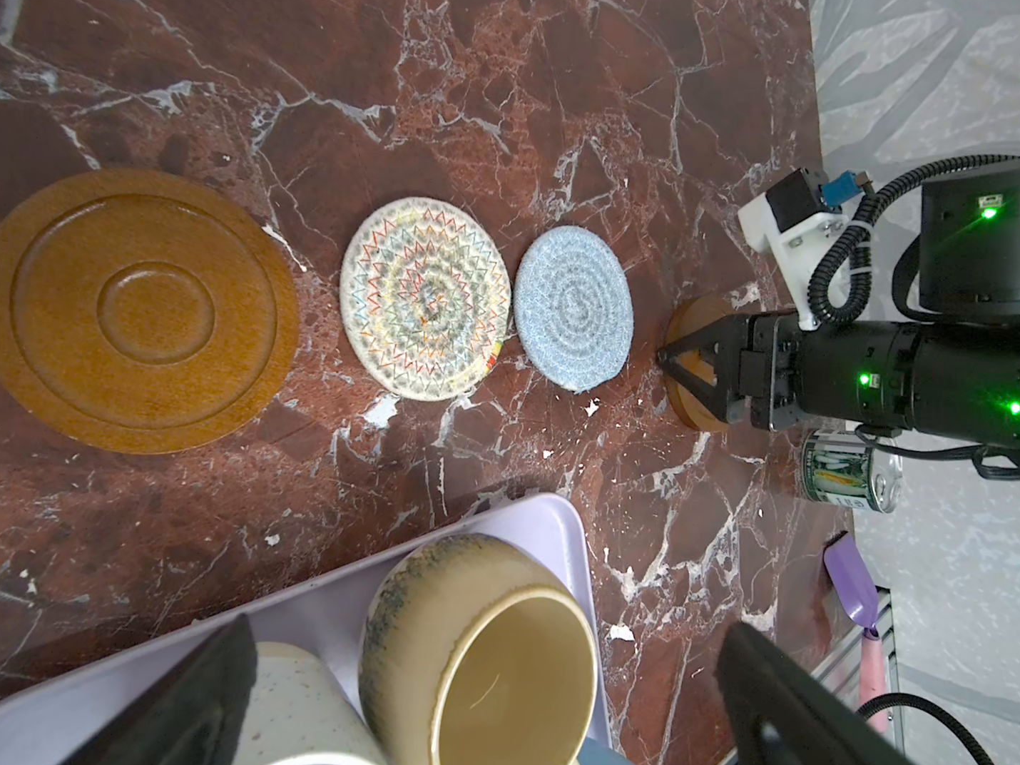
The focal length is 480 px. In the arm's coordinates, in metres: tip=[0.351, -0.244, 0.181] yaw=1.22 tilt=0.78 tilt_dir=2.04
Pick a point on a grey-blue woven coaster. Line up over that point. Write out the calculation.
Grey-blue woven coaster: pixel (574, 309)
Going straight down, the gripper lands at: (292, 509)
Gap right in the image ≈ 0.178 m
Gap up in the image ≈ 0.110 m
Image right, in the arm's axes = (cos(yaw), sin(yaw)) = (cos(1.22), sin(1.22)) = (0.344, 0.939)
Image up, in the arm's axes = (-sin(yaw), cos(yaw)) = (-0.939, 0.344)
Move = gap right × image right + gap up × image up = 0.178 × (0.344, 0.939) + 0.110 × (-0.939, 0.344) = (-0.042, 0.205) m
Goal = tip + move = (0.351, -0.244) + (-0.042, 0.205) = (0.309, -0.039) m
Length of the move = √((-0.042)² + 0.205²) = 0.209 m
Lined up already (within 0.02 m)? 0.209 ≥ 0.02, so no
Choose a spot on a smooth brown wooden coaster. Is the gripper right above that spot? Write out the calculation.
Smooth brown wooden coaster: pixel (135, 305)
Going straight down, the gripper lands at: (292, 509)
Gap right in the image ≈ -0.065 m
Gap up in the image ≈ 0.086 m
Image right, in the arm's axes = (cos(yaw), sin(yaw)) = (cos(1.22), sin(1.22)) = (0.344, 0.939)
Image up, in the arm's axes = (-sin(yaw), cos(yaw)) = (-0.939, 0.344)
Move = gap right × image right + gap up × image up = -0.065 × (0.344, 0.939) + 0.086 × (-0.939, 0.344) = (-0.103, -0.031) m
Goal = tip + move = (0.351, -0.244) + (-0.103, -0.031) = (0.248, -0.275) m
Length of the move = √((-0.103)² + (-0.031)²) = 0.108 m
Lined up (within 0.02 m)? 0.108 ≥ 0.02, so no
